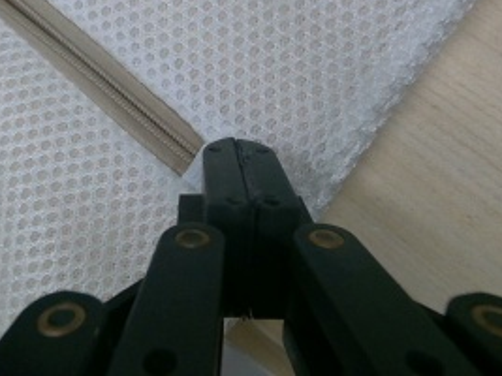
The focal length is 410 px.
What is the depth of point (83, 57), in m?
0.13
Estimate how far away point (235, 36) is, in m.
0.12
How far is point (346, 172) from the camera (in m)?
0.11
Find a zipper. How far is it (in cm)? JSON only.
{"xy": [66, 46], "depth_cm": 12.7}
